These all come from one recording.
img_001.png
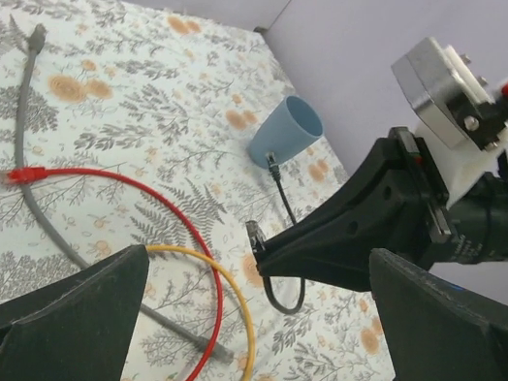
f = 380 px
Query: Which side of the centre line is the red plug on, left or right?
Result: left
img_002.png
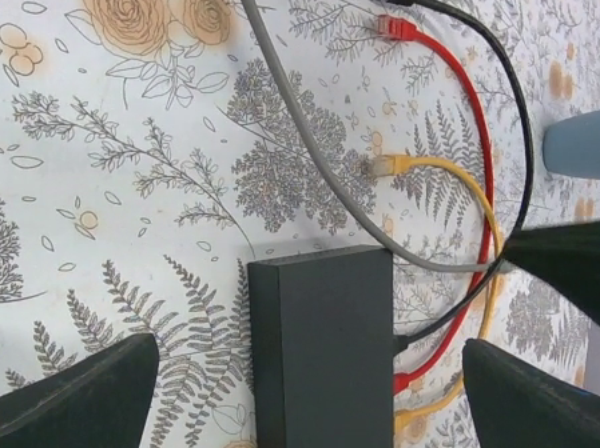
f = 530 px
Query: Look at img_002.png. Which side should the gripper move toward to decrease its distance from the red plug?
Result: right
